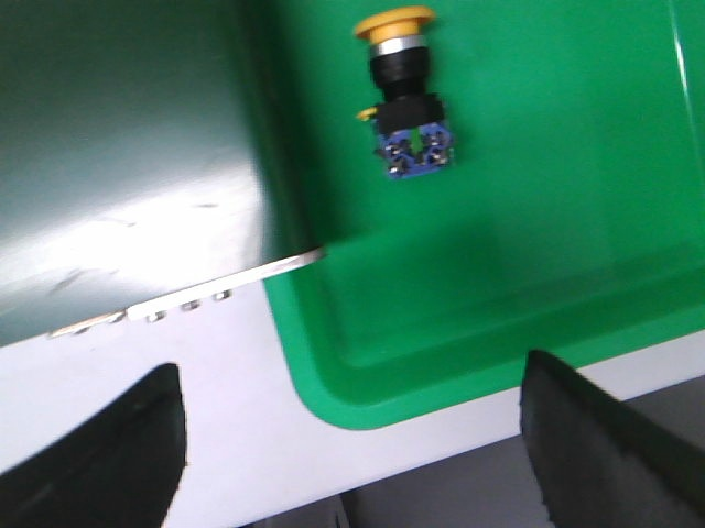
> gripper has to go right for the green tray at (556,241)? Return a boolean.
true
> Tell me how much farther the gripper must advance to line up with the green tray. Tell me briefly.
Approx. 0.182m.
